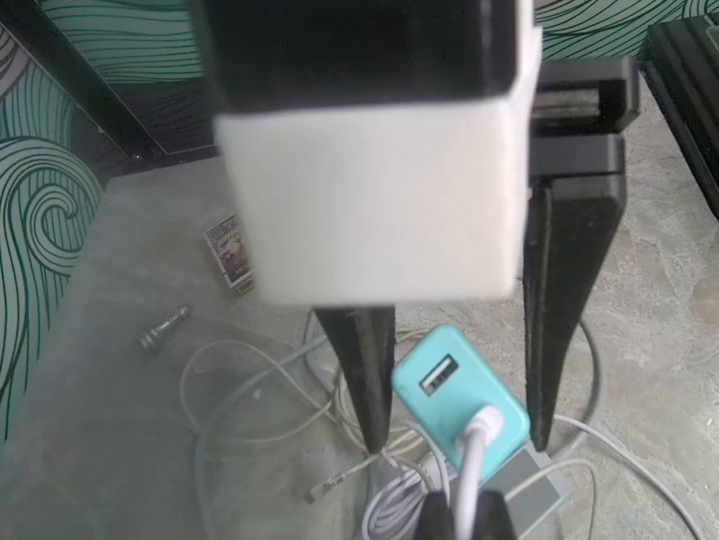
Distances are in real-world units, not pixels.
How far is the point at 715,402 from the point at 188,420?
453 mm

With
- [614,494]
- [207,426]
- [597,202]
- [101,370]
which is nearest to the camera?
[597,202]

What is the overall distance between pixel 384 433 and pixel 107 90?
0.681 metres

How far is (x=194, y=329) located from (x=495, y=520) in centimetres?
48.1

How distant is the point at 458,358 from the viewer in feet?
0.431

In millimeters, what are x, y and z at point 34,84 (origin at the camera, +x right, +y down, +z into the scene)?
(-371, -209, 632)

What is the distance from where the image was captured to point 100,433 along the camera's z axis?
1.644 ft

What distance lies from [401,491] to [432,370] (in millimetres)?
277

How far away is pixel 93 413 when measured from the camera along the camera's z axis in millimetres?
516

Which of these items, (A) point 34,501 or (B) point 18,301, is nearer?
(A) point 34,501

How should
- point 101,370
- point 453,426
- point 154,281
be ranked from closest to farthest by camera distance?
1. point 453,426
2. point 101,370
3. point 154,281

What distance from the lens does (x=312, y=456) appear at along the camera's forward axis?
16.36 inches

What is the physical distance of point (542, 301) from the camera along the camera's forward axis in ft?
0.385

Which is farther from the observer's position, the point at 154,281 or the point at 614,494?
the point at 154,281

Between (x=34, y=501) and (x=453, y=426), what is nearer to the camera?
(x=453, y=426)

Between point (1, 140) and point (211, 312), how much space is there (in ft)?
0.968

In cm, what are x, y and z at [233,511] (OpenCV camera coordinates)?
(-9.6, 18.2, 41.8)

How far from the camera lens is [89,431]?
50.7 centimetres

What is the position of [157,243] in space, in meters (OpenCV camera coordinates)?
(-0.226, -0.031, 0.609)

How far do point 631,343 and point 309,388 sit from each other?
0.942 feet

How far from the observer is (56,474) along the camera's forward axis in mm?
495

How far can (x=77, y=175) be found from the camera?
2.190ft

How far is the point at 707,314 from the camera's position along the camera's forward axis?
349 mm
